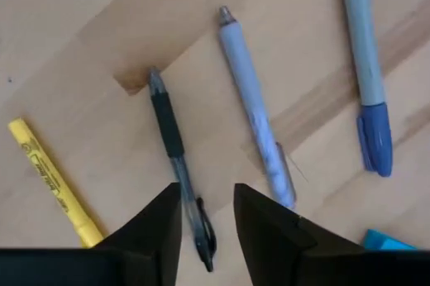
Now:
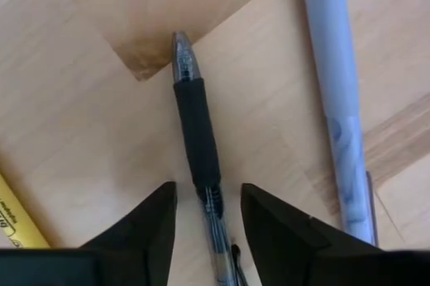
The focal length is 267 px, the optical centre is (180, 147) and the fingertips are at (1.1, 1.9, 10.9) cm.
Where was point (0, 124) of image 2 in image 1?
[49, 127]
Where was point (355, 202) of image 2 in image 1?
[272, 162]
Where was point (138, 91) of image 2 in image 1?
[130, 102]
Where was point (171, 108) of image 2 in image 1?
[151, 111]
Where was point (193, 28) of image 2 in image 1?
[161, 62]
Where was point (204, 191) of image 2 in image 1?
[174, 160]
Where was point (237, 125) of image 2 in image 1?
[193, 117]
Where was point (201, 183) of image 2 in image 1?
[172, 156]
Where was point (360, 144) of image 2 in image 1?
[268, 127]
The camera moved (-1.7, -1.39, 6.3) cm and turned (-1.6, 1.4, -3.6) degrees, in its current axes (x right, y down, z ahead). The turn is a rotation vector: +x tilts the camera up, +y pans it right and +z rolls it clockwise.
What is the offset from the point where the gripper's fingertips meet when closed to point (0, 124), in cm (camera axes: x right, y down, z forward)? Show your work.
In image 1: (49, 127)
Lens distortion: small
Without the rotation = (49, 127) rotated by (1.6, -1.4, 3.6) degrees = (42, 111)
Parallax in x = 42 - 0 = 42 px
Pixels from centre = 42 - 180 = -138 px
Depth = (focal length * move right - pixels from centre * move ahead) / parallax = (267 * (-1.7) - (-138) * 6.3) / 42 = (-453.9 - (-869.4)) / 42 = 415.5 / 42 = 9.9 cm
Right of the camera = (x - centre x) * depth / focal length = (0 - 180) * 9.9 / 267 = -6.7 cm
Down from the camera = (y - centre y) * depth / focal length = (124 - 147) * 9.9 / 267 = -0.9 cm
From the fingertips = (right, down, depth) - fingertips = (-6.7, -0.9, 9.9) - (1.1, 1.9, 10.9) = (-7.8, -2.8, -1.0) cm
Would closing now pinch that exact spot? no
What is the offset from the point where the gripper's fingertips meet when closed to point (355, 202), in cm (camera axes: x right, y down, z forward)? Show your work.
In image 1: (272, 162)
Lens distortion: small
Without the rotation = (272, 162) rotated by (1.6, -1.4, 3.6) degrees = (264, 160)
Parallax in x = 264 - 355 = -91 px
Pixels from centre = 264 - 180 = 84 px
Depth = (focal length * move right - pixels from centre * move ahead) / parallax = (267 * (-1.7) - 84 * 6.3) / (-91) = (-453.9 - 529.2) / (-91) = -983.1 / (-91) = 10.8 cm
Right of the camera = (x - centre x) * depth / focal length = (355 - 180) * 10.8 / 267 = 7.1 cm
Down from the camera = (y - centre y) * depth / focal length = (202 - 147) * 10.8 / 267 = 2.2 cm
From the fingertips = (right, down, depth) - fingertips = (7.1, 2.2, 10.8) - (1.1, 1.9, 10.9) = (6.0, 0.3, -0.1) cm
Would closing now pinch that exact spot? no
